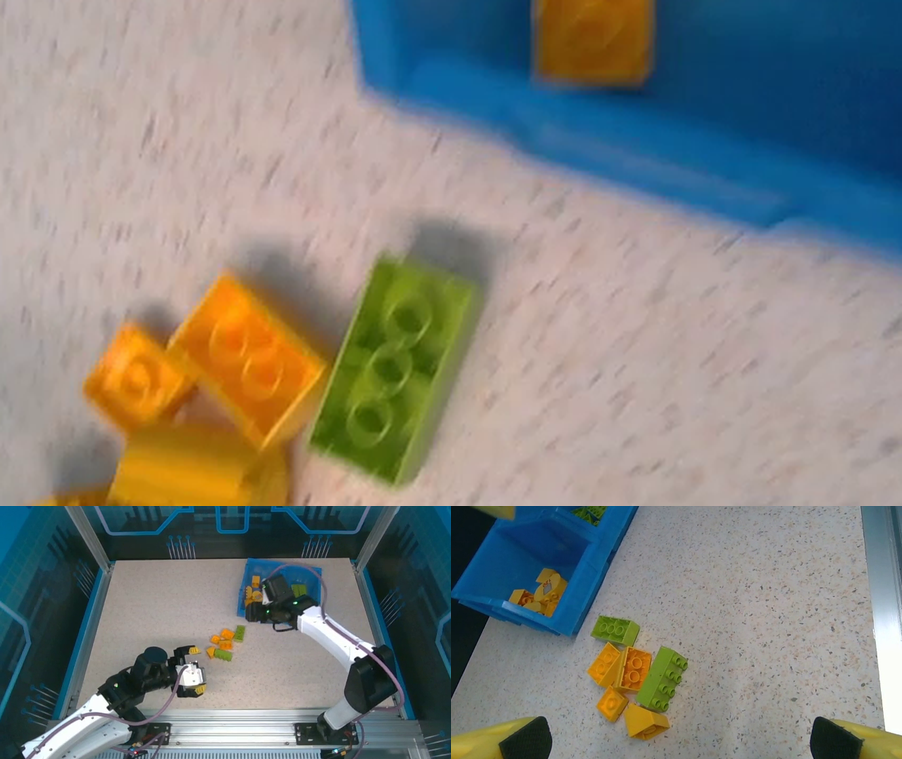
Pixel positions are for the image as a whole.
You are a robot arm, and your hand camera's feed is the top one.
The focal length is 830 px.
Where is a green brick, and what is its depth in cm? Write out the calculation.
Pixel: (394, 368)
Edges: (359, 469), (436, 265)
Apparent size = √((436 − 359)² + (469 − 265)²) = 218 px
True size ≈ 6.4 cm
Depth = focal length × true size ÷ apparent size = 830 × 6.4 ÷ 218 = 24.4 cm
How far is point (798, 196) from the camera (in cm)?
18.5
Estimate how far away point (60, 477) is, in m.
0.304
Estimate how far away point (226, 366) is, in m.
0.265
